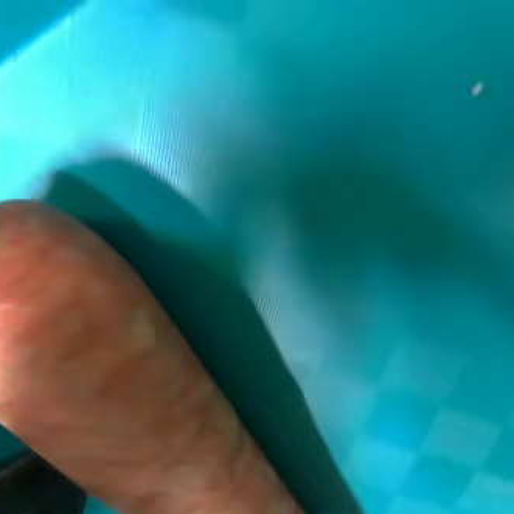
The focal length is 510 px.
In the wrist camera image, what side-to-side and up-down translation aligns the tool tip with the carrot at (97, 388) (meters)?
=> 0.034 m to the left / 0.025 m up
